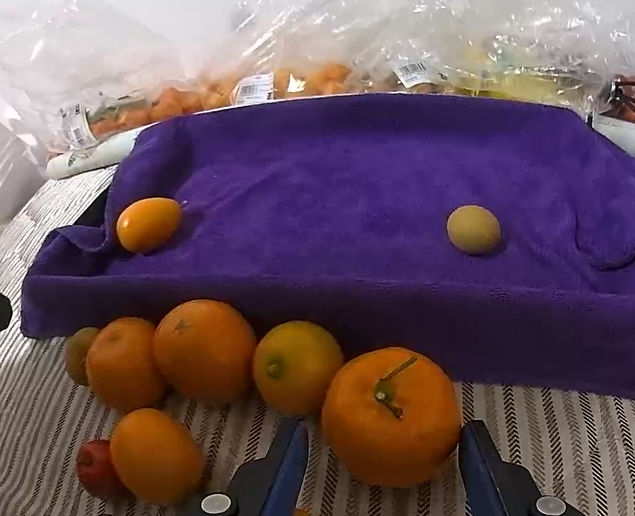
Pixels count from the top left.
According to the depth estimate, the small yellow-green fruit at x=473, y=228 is 17.4 centimeters from the camera.
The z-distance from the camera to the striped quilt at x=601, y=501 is 8.9 centimeters.
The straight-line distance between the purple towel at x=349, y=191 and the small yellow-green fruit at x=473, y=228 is 8.9 centimeters.
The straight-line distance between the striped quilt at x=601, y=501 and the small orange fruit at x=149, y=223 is 25.7 centimeters.
